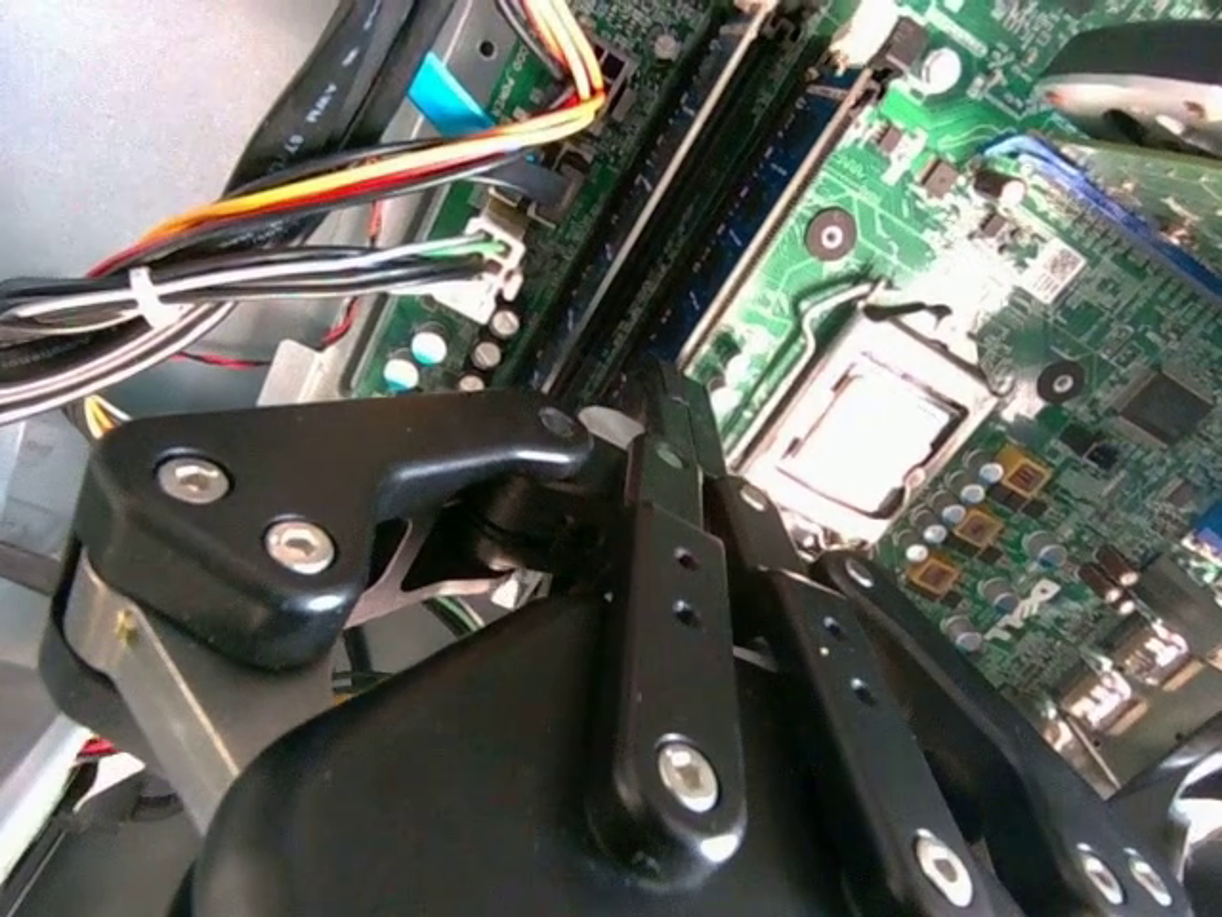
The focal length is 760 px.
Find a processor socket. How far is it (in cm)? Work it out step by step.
Position in the image: (884, 409)
Edge pixels: (797, 515), (935, 346)
Apparent span = √((935 - 797)² + (515 - 346)²) = 218 px
Physical span ≈ 5.5 cm
Distance = focal length · physical span / apparent span = 760 · 5.5 / 218 = 19.2 cm
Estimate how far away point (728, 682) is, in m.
0.08
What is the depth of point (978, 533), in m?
0.20
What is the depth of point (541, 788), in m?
0.07
